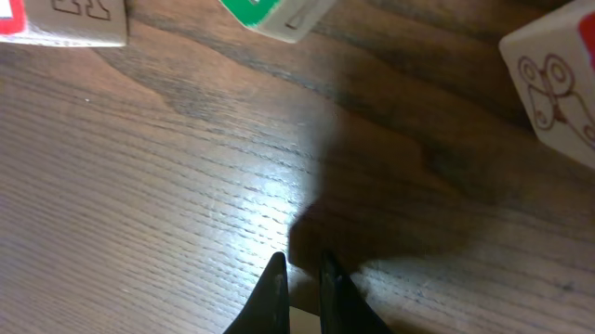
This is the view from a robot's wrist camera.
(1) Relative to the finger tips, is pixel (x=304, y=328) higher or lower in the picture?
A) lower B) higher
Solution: A)
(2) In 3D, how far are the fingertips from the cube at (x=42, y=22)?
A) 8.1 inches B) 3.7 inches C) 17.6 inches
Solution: B)
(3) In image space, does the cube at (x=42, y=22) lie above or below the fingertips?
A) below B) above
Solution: B)
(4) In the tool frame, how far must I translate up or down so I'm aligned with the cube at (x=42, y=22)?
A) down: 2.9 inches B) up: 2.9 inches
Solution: B)
